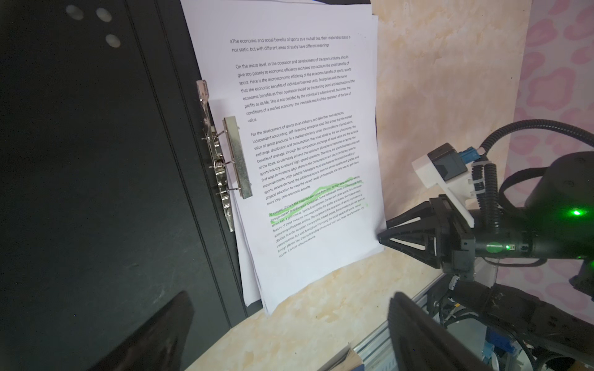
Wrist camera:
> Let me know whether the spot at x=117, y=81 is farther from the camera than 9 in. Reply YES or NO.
NO
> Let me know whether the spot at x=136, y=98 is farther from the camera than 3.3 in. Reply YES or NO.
YES
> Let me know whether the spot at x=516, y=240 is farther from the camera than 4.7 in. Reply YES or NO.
YES
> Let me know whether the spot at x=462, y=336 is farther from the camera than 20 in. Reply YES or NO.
YES
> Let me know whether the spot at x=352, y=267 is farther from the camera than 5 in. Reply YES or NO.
YES
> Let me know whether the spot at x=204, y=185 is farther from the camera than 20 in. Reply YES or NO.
NO
